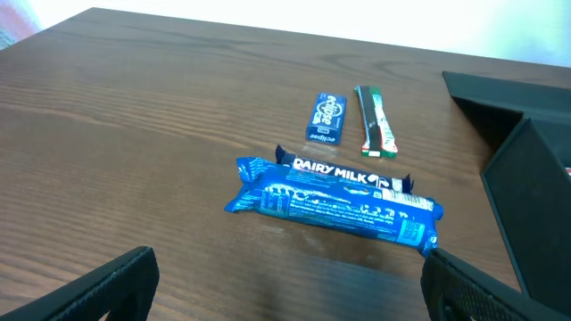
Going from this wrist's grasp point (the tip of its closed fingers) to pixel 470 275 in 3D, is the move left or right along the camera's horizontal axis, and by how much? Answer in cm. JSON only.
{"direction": "right", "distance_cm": 4.7}

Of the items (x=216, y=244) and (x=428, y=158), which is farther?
(x=428, y=158)

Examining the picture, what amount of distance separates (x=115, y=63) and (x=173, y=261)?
1.244ft

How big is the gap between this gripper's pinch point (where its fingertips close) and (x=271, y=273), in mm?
149

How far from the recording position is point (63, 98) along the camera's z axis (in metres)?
0.391

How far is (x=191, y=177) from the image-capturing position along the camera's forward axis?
0.987 feet

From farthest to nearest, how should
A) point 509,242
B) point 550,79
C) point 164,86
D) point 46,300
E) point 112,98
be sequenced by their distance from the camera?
point 550,79 → point 164,86 → point 112,98 → point 509,242 → point 46,300

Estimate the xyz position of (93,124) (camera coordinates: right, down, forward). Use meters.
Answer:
(-0.241, -0.046, 0.356)

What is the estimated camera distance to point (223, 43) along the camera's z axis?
0.534 metres

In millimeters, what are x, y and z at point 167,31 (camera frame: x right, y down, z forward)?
(-235, -253, 561)

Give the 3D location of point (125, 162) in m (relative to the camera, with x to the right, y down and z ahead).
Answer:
(-0.176, 0.002, 0.312)

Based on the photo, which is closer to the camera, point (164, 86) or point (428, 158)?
point (428, 158)

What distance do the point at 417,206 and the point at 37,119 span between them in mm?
442

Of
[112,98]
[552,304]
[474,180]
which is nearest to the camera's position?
[552,304]

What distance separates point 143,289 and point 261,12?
0.600 metres

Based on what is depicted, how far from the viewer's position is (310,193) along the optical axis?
0.800 ft

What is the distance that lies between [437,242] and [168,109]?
1.135 feet

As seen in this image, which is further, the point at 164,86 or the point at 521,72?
the point at 521,72

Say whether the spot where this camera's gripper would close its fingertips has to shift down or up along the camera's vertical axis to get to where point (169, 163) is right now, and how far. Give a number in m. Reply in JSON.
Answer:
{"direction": "up", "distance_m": 0.031}

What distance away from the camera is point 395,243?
0.256 metres

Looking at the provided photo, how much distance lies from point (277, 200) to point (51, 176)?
239mm

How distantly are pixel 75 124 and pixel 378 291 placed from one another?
387mm

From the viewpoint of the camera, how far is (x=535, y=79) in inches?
19.33

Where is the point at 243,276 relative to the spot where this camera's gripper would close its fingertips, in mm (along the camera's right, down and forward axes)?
(-35, 58, 134)

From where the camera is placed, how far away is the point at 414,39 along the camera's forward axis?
563 mm

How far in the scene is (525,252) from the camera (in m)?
0.232

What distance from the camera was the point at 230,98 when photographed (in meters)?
0.407
